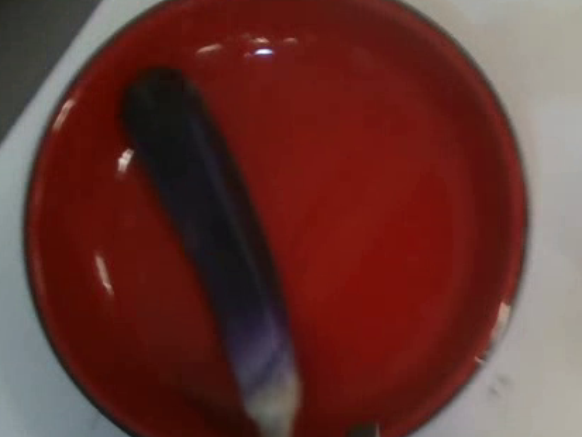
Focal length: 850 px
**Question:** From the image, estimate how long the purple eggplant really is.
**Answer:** 183 mm.

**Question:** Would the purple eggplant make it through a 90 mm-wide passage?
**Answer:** Yes

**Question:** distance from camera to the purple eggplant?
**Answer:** 403 mm or so.

